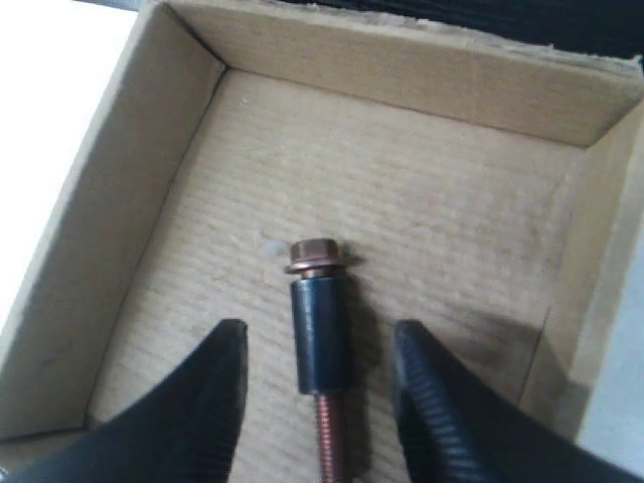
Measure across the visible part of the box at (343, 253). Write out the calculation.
Physical size ≈ 16.2 cm
Opposite edges: (58, 201), (617, 303)
Size in pixels = √((617 − 58)² + (303 − 201)²) = 568 px
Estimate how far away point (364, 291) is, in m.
0.164
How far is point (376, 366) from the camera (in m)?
0.158
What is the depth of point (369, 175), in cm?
17.2
